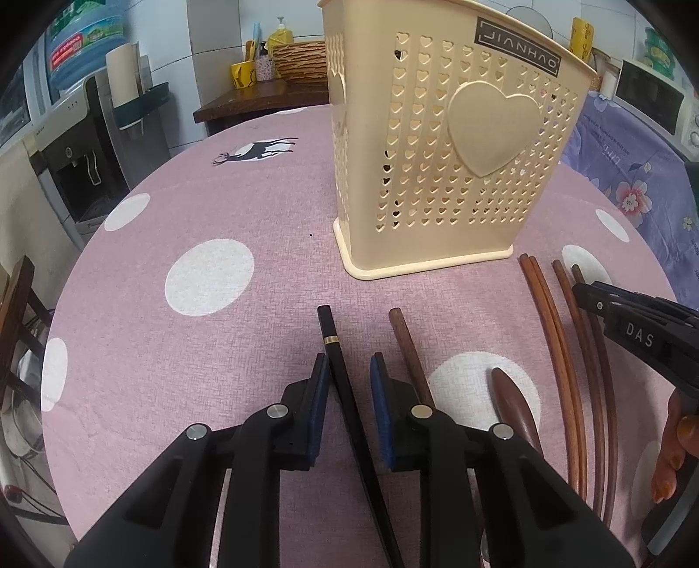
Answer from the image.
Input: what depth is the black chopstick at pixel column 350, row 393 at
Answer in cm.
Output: 11.8 cm
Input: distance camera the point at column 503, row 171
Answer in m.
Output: 0.115 m
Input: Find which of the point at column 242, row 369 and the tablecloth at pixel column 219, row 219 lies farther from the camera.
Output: the tablecloth at pixel column 219, row 219
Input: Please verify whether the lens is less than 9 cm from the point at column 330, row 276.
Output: no
